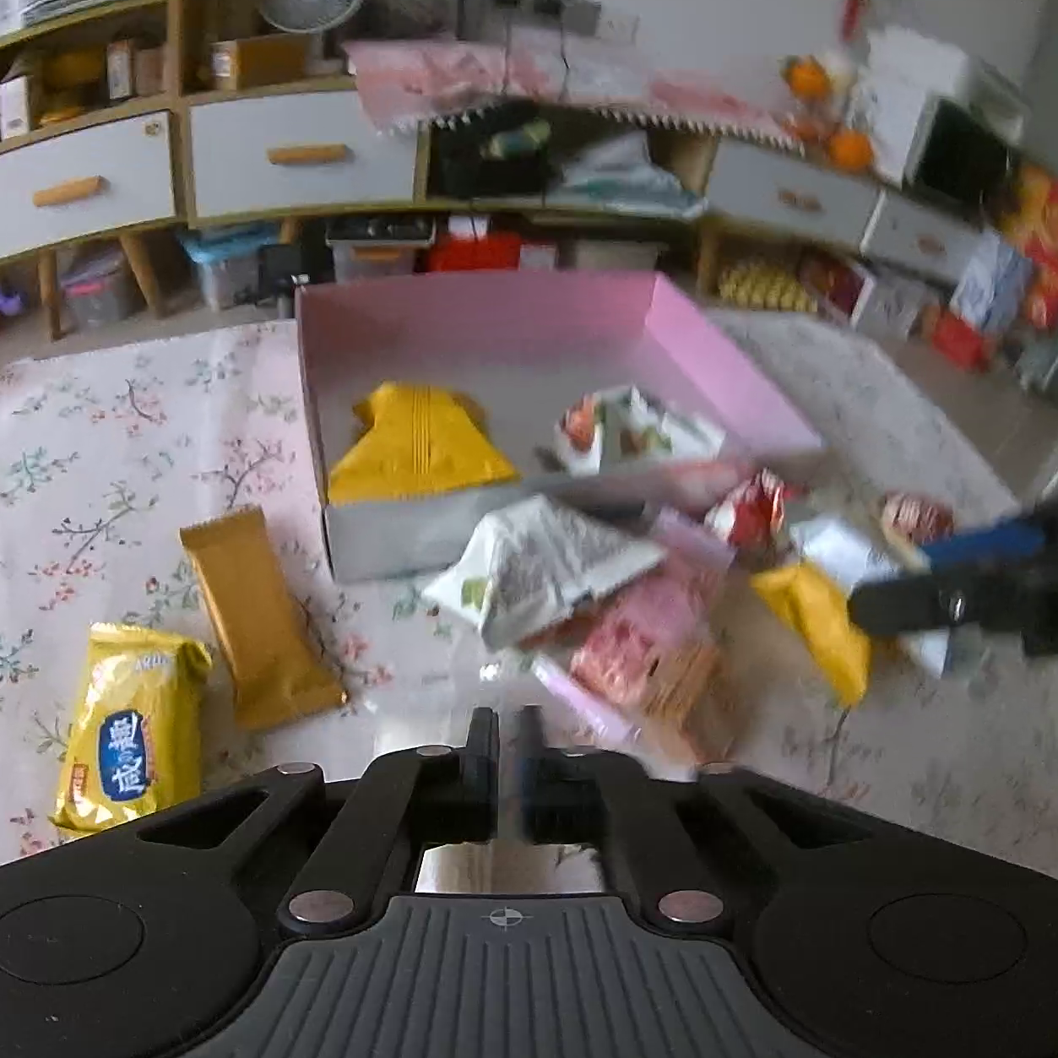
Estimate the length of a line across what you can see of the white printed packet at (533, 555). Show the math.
Actual size ≈ 4.6 cm
Edges: (505, 508), (569, 616)
Size in pixels = √((569 - 505)² + (616 - 508)²) = 126 px
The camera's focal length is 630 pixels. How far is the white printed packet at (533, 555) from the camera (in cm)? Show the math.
Distance = focal length × actual size / size in pixels = 630 × 4.6 / 126 = 23.0 cm
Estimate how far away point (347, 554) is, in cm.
24.9
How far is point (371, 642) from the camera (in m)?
0.249
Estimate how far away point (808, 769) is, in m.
0.229
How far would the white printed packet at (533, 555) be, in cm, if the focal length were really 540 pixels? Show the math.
Distance = focal length × actual size / size in pixels = 540 × 4.6 / 126 = 19.7 cm
